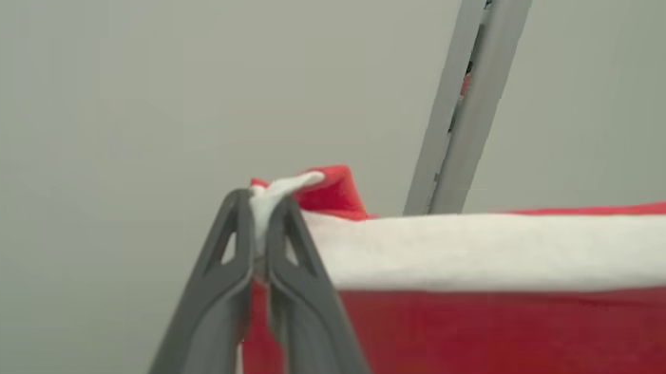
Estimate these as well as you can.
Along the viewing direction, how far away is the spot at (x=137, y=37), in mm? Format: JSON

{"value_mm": 431}

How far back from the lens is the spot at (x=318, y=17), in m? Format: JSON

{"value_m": 0.475}

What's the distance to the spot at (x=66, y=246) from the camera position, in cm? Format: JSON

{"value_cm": 49.3}

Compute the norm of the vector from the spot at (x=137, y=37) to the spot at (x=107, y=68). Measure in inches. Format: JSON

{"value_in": 1.7}

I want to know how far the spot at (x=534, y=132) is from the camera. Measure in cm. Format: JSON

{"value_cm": 59.7}

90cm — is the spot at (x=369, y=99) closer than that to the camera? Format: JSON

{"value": true}

